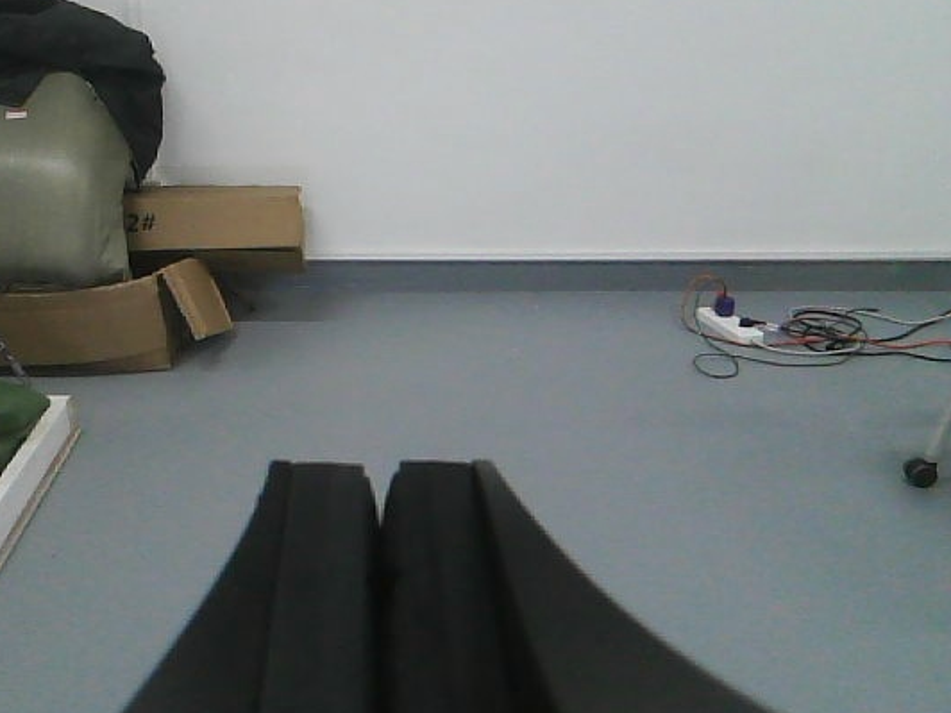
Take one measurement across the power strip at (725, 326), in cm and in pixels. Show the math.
Actual span ≈ 17.6 cm
Edge pixels: (697, 318), (762, 337)
Span in pixels = √((762 − 697)² + (337 − 318)²) = 68 px
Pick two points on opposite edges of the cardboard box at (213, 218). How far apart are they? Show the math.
Actual span ≈ 23.5 cm
Edge pixels: (213, 186), (213, 268)
Span in pixels = 268 − 186 = 82 px
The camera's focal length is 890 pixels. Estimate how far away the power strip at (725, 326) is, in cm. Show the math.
Depth = focal length × actual span ÷ span in pixels = 890 × 17.6 ÷ 68 = 230.4 cm
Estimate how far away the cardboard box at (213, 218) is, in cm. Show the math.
Depth = focal length × actual span ÷ span in pixels = 890 × 23.5 ÷ 82 = 255.1 cm
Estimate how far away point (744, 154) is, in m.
2.589
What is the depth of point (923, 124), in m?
2.556
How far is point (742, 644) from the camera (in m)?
1.359
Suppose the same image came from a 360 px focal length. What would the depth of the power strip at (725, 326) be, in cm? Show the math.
Depth = focal length × actual span ÷ span in pixels = 360 × 17.6 ÷ 68 = 93.2 cm
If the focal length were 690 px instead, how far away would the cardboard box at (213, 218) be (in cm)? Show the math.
Depth = focal length × actual span ÷ span in pixels = 690 × 23.5 ÷ 82 = 197.7 cm
